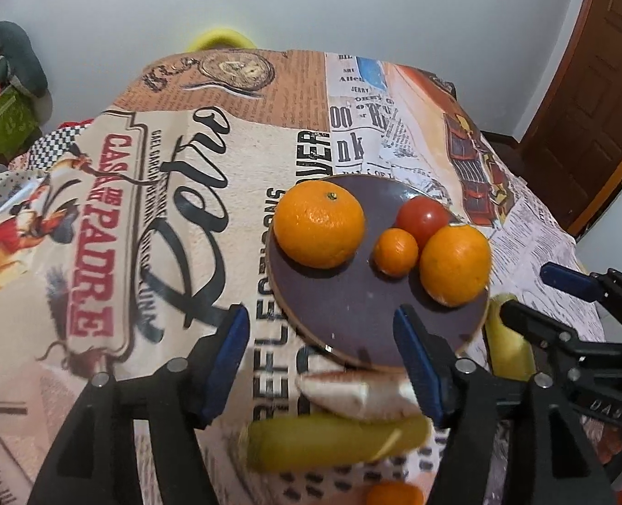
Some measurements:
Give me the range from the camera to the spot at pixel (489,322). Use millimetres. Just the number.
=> 205
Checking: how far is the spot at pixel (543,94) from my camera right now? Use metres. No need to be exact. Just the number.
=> 1.28
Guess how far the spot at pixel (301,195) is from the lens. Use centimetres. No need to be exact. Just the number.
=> 19
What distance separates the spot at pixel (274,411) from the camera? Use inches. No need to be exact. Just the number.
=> 6
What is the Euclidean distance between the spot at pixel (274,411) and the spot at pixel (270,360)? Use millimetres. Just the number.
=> 36
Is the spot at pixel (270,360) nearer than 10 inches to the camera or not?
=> Yes
